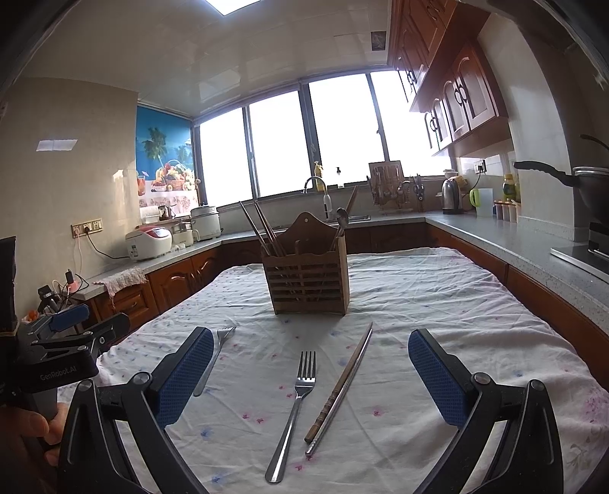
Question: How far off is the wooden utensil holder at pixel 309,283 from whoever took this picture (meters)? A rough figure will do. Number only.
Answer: 0.42

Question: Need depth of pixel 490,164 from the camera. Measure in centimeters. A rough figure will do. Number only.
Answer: 117

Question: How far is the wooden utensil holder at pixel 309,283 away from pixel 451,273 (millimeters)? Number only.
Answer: 350

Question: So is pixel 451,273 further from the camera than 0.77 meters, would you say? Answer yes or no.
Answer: no

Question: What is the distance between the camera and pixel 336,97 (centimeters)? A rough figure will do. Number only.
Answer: 188

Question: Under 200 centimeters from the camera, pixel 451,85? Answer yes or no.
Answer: yes

